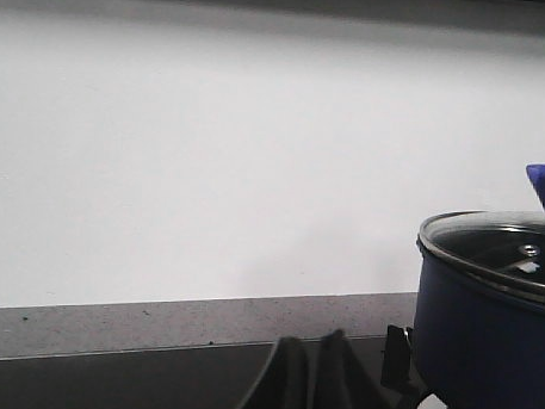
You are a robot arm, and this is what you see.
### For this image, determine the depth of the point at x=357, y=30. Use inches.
roughly 21.5 in

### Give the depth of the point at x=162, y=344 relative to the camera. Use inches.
roughly 19.9 in

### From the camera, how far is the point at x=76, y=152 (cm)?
roughly 53.0 cm

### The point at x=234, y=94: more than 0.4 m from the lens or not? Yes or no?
yes

